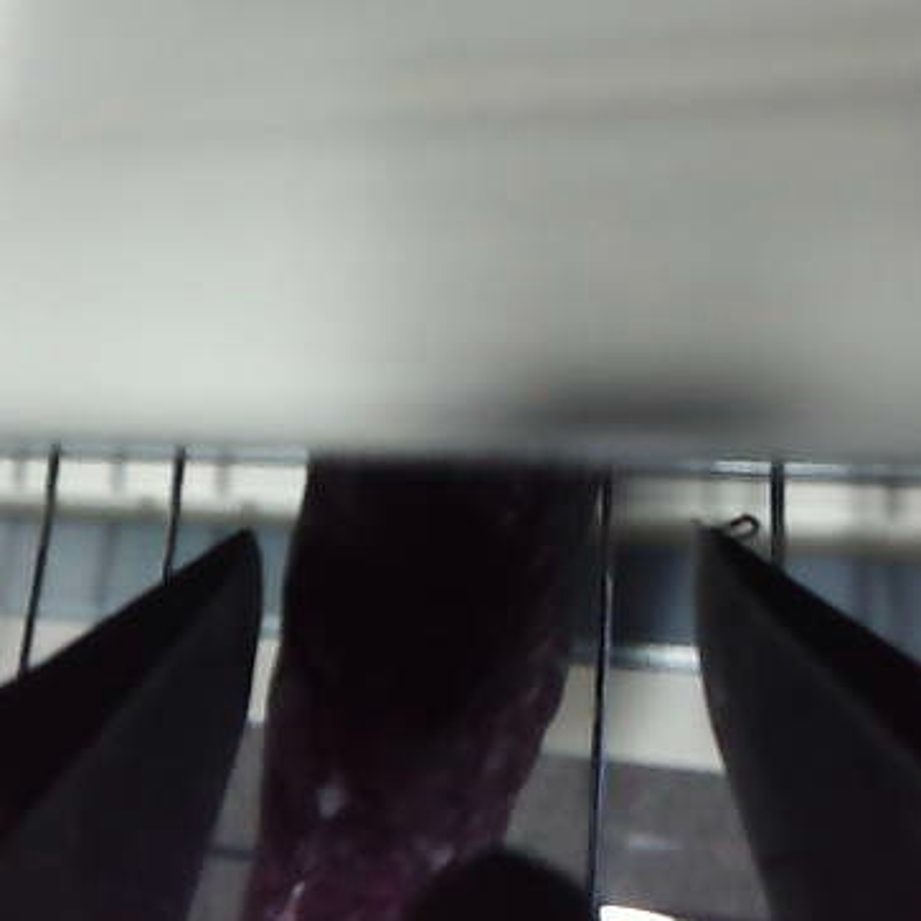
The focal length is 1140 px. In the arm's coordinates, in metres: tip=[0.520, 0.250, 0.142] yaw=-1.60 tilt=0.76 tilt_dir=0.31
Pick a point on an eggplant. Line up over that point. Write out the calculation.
Eggplant: at (419, 698)
Where the gripper would land: (510, 618)
Gap right in the picture ≈ -0.010 m
Gap up in the picture ≈ -0.009 m
Picture right, in the arm's axes = (cos(yaw), sin(yaw)) = (cos(-1.60), sin(-1.60)) = (-0.029, -1.000)
Picture up, in the arm's axes = (-sin(yaw), cos(yaw)) = (1.000, -0.029)
Move = gap right × picture right + gap up × picture up = -0.010 × (-0.029, -1.000) + (-0.009) × (1.000, -0.029) = (-0.009, 0.010) m
New position = tip + move = (0.520, 0.250) + (-0.009, 0.010) = (0.511, 0.260) m
Distance to move = √((-0.009)² + 0.010²) = 0.013 m
Lined up before moving (within 0.02 m)? 0.013 < 0.02, so yes
